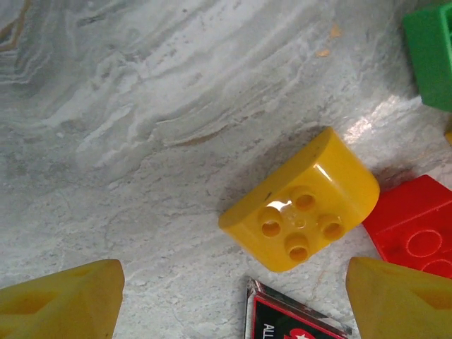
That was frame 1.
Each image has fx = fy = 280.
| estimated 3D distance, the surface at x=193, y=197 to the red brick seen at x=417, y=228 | 8.9 cm |
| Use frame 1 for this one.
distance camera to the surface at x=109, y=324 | 8.5 cm |
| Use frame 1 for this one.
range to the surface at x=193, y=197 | 12.6 cm |
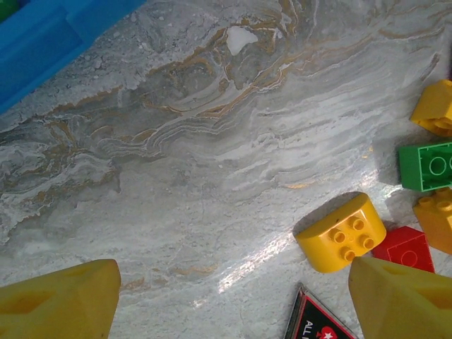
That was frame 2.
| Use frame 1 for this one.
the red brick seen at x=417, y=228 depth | 10.1 cm |
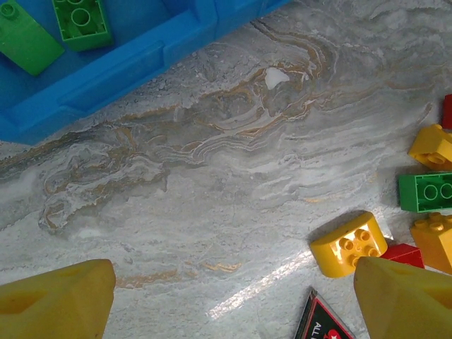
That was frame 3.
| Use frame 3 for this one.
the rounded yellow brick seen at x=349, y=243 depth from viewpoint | 22.6 cm |
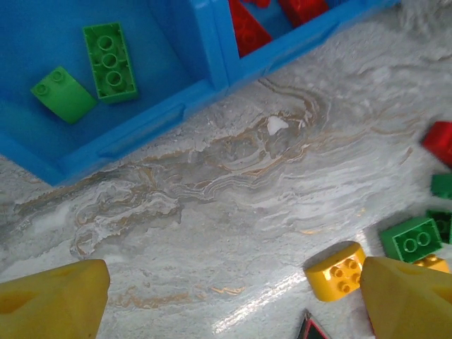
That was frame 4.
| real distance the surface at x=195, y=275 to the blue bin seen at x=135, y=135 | 14.1 cm |
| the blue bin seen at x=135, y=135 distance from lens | 21.3 cm |
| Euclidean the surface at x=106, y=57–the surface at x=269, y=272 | 24.8 cm |
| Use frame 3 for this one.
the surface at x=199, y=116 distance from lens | 23.2 cm |
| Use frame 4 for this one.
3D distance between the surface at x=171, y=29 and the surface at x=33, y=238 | 21.9 cm |
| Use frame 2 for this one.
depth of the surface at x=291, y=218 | 20.9 cm |
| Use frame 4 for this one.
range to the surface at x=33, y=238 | 24.4 cm |
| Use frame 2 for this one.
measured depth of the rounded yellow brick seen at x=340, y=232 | 19.0 cm |
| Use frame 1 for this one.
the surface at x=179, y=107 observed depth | 11.0 cm |
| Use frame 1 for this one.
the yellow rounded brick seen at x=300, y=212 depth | 10.4 cm |
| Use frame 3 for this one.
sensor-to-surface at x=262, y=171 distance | 23.9 cm |
